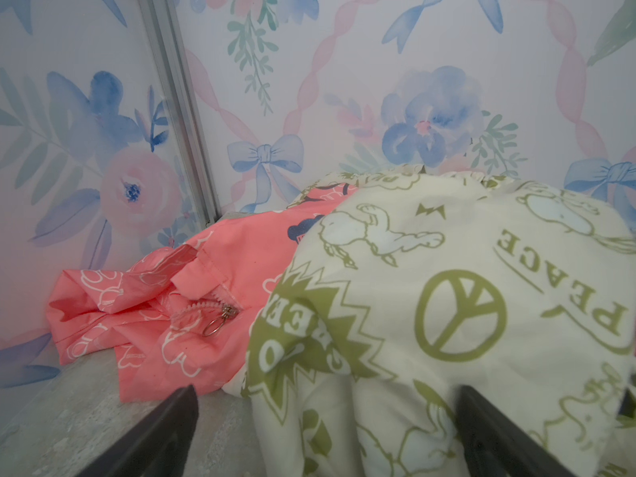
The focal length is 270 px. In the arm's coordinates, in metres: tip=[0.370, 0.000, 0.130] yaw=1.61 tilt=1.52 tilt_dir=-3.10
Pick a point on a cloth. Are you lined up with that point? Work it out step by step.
Cloth: at (465, 277)
Going straight down, the gripper lands at: (326, 446)
Offset right in the image ≈ 0.048 m
Offset up in the image ≈ 0.012 m
Image right, in the arm's axes = (cos(yaw), sin(yaw)) = (cos(1.61), sin(1.61)) = (-0.039, 0.999)
Image up, in the arm's axes = (-sin(yaw), cos(yaw)) = (-0.999, -0.039)
Move = offset right × image right + offset up × image up = 0.048 × (-0.039, 0.999) + 0.012 × (-0.999, -0.039) = (-0.014, 0.047) m
Target = tip + move = (0.370, 0.000) + (-0.014, 0.047) = (0.356, 0.047) m
Distance to move = √((-0.014)² + 0.047²) = 0.049 m
Lined up (within 0.02 m)? 0.049 ≥ 0.02, so no
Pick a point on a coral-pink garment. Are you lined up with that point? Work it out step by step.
Coral-pink garment: at (145, 311)
Going straight down, the gripper lands at: (326, 446)
Offset right in the image ≈ -0.192 m
Offset up in the image ≈ 0.162 m
Image right, in the arm's axes = (cos(yaw), sin(yaw)) = (cos(1.61), sin(1.61)) = (-0.039, 0.999)
Image up, in the arm's axes = (-sin(yaw), cos(yaw)) = (-0.999, -0.039)
Move = offset right × image right + offset up × image up = -0.192 × (-0.039, 0.999) + 0.162 × (-0.999, -0.039) = (-0.154, -0.198) m
Target = tip + move = (0.370, 0.000) + (-0.154, -0.198) = (0.216, -0.198) m
Distance to move = √((-0.154)² + (-0.198)²) = 0.251 m
Lined up (within 0.02 m)? 0.251 ≥ 0.02, so no
